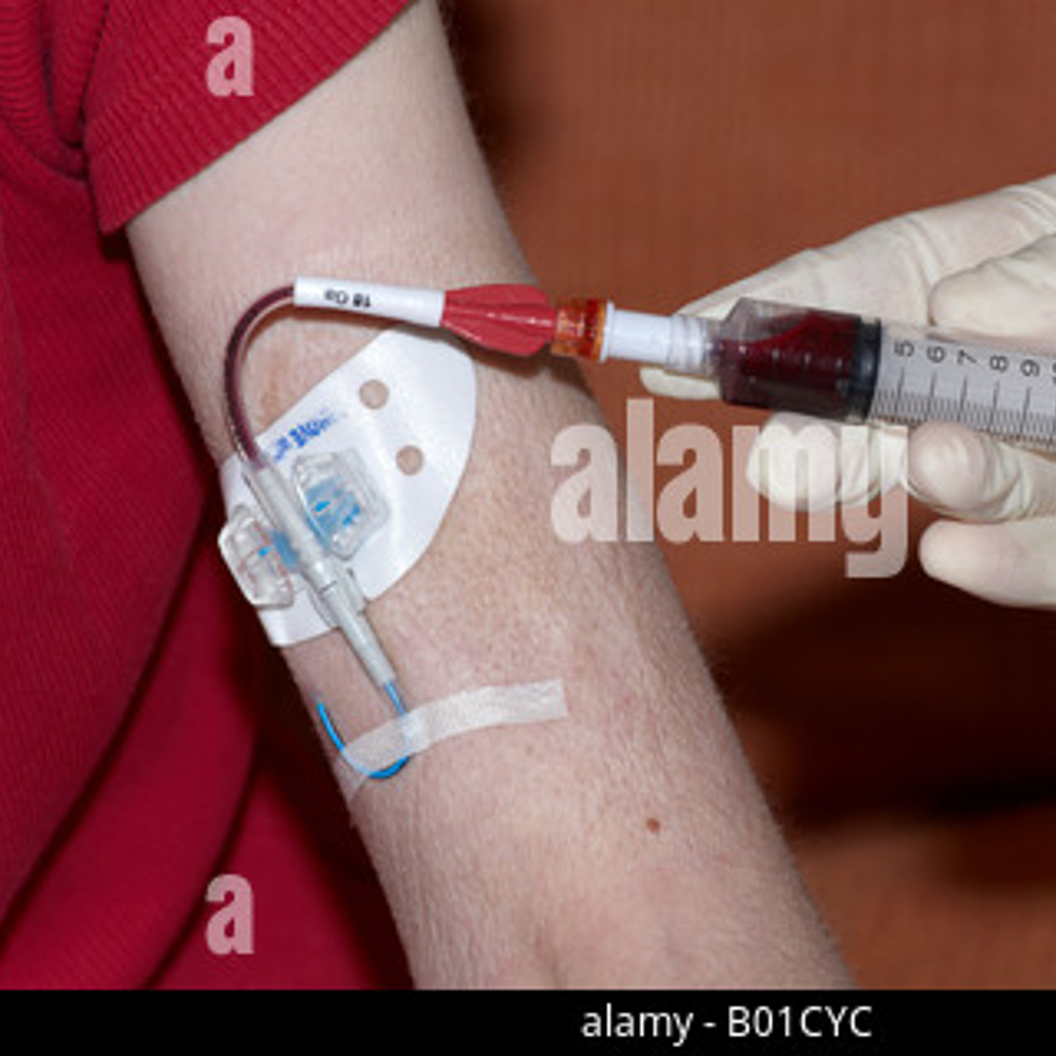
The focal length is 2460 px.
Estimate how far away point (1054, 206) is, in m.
0.48
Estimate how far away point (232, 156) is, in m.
0.40
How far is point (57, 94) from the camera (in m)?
0.40
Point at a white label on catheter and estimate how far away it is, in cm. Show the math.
Position in the image: (391, 447)
Opposite edges: (282, 645), (437, 338)
Size in the image = sqrt((437 - 282)**2 + (645 - 338)**2) = 344 px
Actual size ~ 5.6 cm
Depth = focal length * actual size / size in the image = 2460 * 5.6 / 344 = 40.0 cm
